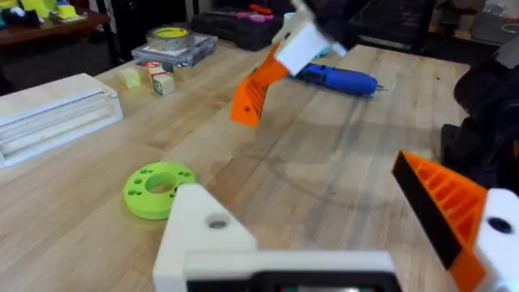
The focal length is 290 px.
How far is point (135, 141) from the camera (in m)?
0.470
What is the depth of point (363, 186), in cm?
41.1
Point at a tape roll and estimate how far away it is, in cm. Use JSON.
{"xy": [168, 37], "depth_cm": 69.0}
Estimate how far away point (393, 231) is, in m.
0.351
